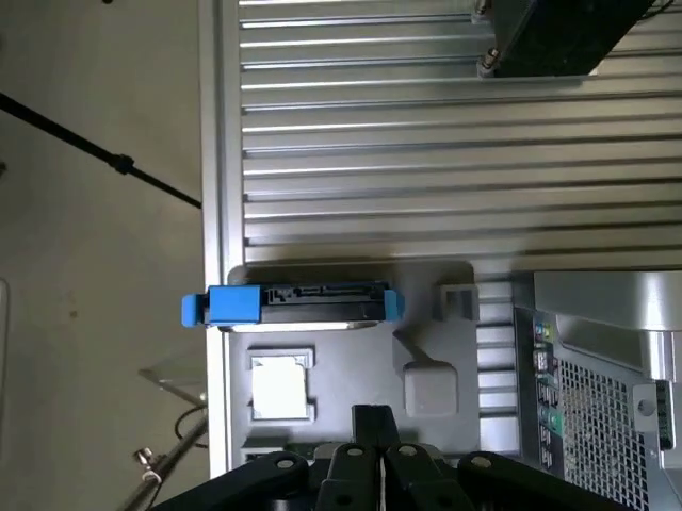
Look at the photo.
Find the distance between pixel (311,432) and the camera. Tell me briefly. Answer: The camera is 14.3 in from pixel (311,432).
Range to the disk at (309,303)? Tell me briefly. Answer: 8.7 in.
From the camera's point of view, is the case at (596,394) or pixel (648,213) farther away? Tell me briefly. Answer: Pixel (648,213) is more distant.
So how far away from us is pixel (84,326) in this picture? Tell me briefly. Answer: Roughly 47.5 in from the viewpoint.
